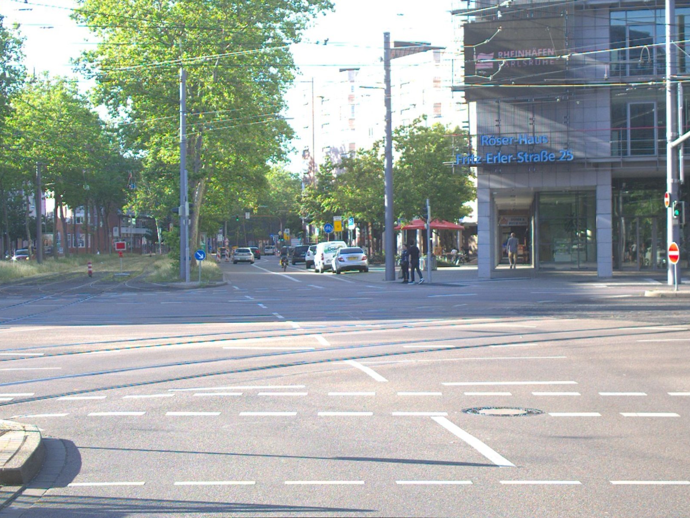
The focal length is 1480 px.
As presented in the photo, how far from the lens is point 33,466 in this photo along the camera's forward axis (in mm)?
9736

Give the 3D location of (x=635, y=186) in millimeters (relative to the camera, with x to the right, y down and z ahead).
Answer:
(13145, -3279, 67249)

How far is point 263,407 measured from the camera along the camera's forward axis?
14.3m

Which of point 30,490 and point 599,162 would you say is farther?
point 599,162

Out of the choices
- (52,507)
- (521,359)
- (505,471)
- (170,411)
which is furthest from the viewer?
(521,359)

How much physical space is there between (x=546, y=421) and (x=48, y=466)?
4.88 meters

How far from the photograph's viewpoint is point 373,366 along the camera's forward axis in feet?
62.6

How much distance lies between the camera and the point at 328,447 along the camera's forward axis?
11.4 meters

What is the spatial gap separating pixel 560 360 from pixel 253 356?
4445 mm

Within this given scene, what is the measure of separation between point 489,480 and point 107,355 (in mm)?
11913

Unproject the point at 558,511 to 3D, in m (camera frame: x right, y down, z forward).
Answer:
(1.26, 1.48, 8.74)

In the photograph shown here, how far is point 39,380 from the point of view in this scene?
1783 cm

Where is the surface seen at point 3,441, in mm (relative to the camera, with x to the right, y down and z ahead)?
(-2546, 1350, 10985)

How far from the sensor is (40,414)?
14.0 metres

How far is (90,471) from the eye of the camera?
10.3 meters

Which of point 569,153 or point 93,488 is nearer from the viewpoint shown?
point 93,488

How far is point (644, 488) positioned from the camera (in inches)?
378

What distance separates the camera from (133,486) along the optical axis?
31.7ft

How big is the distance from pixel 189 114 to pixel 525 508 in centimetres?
5910

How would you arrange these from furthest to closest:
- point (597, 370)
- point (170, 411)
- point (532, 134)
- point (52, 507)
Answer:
point (532, 134)
point (597, 370)
point (170, 411)
point (52, 507)

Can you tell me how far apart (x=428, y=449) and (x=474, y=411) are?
281 cm

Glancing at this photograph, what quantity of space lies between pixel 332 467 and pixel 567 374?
7.71 m

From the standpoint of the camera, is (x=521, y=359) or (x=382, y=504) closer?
(x=382, y=504)
